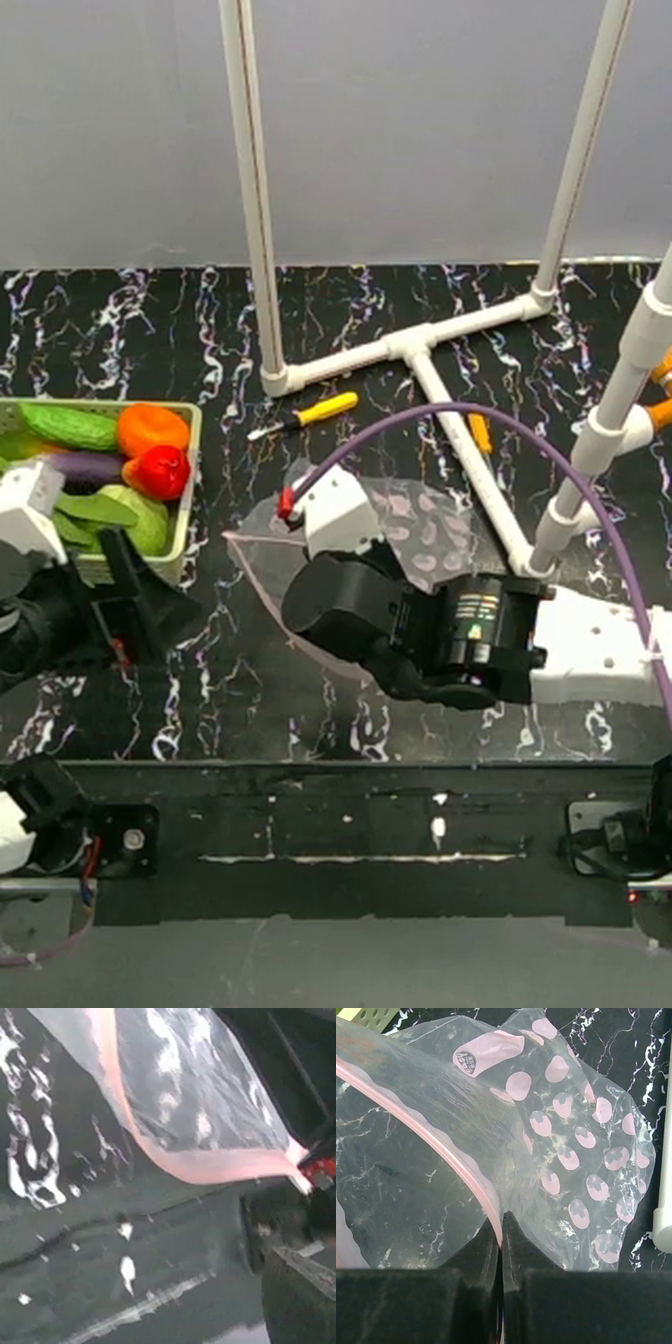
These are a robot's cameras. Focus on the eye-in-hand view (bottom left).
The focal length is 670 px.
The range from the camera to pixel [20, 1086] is 42.8 cm.
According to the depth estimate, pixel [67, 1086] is 45.4 cm from the camera.
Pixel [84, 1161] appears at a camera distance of 46.7 cm.
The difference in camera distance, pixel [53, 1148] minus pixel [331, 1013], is 23.0 cm.
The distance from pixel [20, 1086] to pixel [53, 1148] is 4.8 cm.
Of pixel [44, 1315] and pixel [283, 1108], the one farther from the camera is pixel [44, 1315].
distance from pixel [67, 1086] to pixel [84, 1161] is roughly 5.3 cm
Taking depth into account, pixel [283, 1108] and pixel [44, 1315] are 25.4 cm apart.
